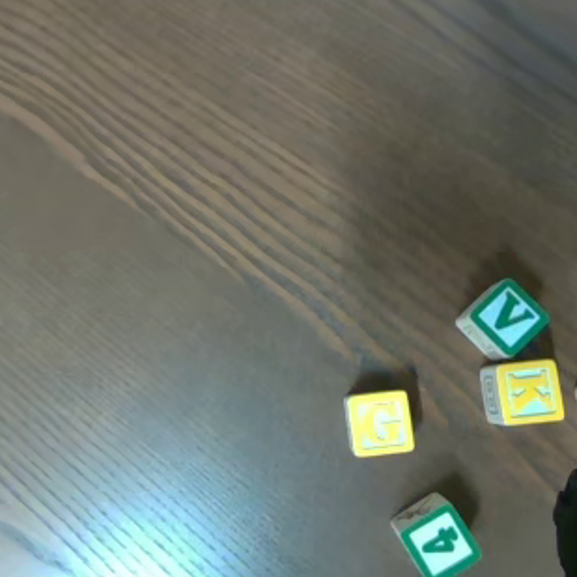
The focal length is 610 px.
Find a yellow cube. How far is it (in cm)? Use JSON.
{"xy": [376, 411], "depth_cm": 30.6}
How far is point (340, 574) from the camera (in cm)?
32.3
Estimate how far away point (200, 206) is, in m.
0.362
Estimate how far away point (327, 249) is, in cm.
35.2
